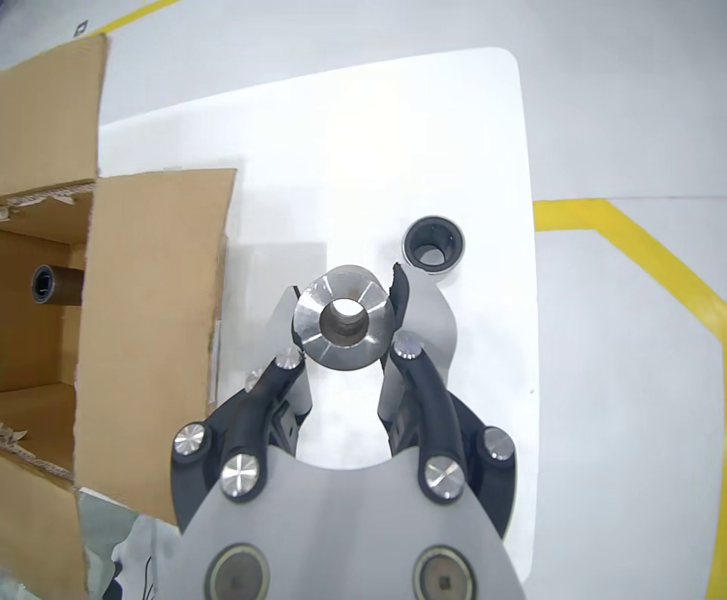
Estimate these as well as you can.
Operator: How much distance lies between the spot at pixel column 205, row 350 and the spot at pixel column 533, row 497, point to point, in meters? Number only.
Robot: 0.332
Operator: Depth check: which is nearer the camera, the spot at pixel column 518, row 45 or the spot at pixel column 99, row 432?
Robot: spot at pixel column 99, row 432
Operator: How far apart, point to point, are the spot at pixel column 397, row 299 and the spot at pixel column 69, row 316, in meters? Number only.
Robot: 0.536
